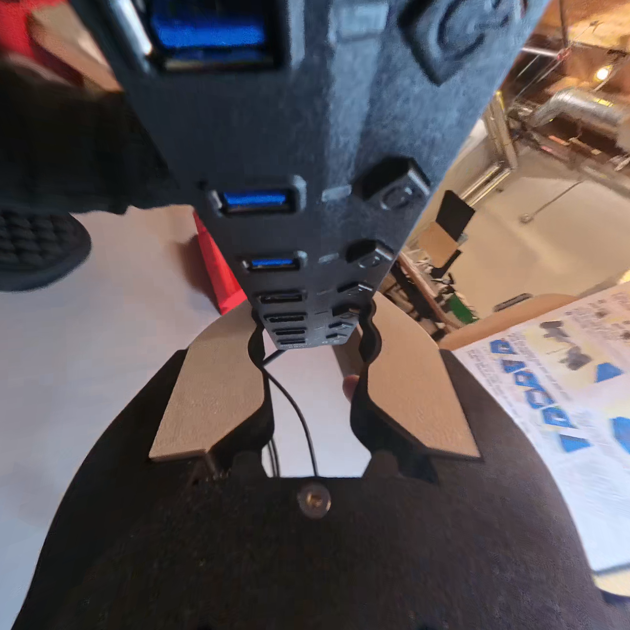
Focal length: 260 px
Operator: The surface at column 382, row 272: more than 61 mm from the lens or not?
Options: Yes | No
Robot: Yes
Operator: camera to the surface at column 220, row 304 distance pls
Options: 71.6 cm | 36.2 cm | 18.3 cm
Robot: 36.2 cm
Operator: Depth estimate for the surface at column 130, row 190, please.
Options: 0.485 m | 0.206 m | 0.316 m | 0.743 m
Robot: 0.206 m
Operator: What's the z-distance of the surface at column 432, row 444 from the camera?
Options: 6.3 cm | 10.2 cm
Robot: 6.3 cm
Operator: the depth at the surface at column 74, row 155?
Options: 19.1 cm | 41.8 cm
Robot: 19.1 cm
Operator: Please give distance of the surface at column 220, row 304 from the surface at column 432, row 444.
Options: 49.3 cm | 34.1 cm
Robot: 34.1 cm
